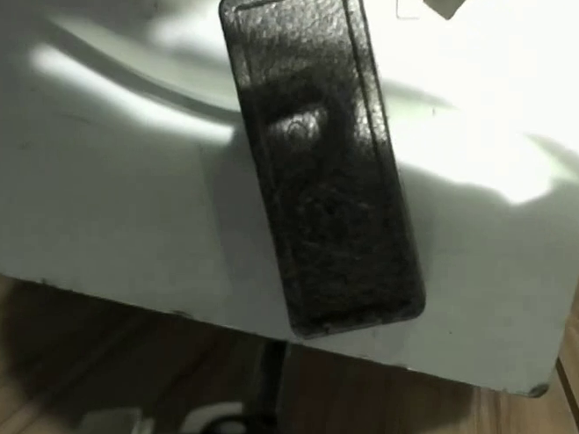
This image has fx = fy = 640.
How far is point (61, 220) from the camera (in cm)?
26.6
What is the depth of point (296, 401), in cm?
53.3
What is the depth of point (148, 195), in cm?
26.2
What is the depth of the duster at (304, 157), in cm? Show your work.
Physical span ≈ 4.7 cm
Edges: (255, 168), (389, 139)
Span in the image = √((389 - 255)² + (168 - 139)²) = 137 px
Distance = focal length × physical span / span in the image = 640 × 4.7 / 137 = 22.0 cm
